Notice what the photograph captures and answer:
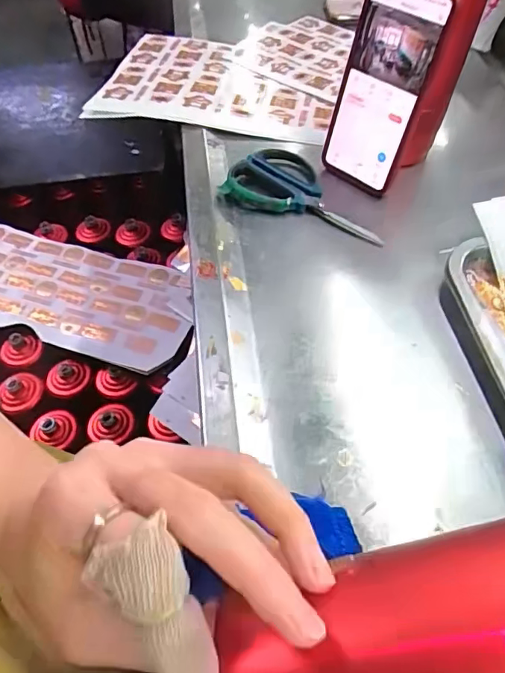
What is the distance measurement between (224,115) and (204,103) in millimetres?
34

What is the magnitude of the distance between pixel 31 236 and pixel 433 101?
2.769ft

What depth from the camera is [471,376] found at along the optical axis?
1.193 ft

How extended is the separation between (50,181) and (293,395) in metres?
1.031

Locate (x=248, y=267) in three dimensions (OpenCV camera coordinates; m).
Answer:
(-0.003, -0.060, 0.436)

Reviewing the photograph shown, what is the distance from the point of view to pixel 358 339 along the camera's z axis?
0.381 m

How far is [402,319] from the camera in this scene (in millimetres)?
388

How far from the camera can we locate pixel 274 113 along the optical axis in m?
0.591

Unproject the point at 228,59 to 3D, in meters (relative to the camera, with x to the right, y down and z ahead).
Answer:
(-0.031, -0.367, 0.665)

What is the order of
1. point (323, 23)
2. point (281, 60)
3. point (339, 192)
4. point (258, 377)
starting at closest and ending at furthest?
1. point (258, 377)
2. point (339, 192)
3. point (281, 60)
4. point (323, 23)

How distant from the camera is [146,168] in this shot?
121.1cm

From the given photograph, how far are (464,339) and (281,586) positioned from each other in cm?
27.4

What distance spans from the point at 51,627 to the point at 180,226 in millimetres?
986

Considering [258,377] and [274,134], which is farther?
[274,134]

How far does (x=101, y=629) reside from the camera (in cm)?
18.4

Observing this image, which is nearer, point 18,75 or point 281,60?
point 281,60

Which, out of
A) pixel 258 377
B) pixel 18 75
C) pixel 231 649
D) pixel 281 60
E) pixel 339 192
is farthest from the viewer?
pixel 18 75

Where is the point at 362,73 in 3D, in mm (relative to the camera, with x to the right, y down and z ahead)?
(101, -240, 457)

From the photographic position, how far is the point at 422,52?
0.420 m

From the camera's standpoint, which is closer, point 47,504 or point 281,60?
point 47,504

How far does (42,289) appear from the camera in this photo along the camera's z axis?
0.968 meters

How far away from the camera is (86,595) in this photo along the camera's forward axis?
185mm

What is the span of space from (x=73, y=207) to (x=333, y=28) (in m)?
0.725
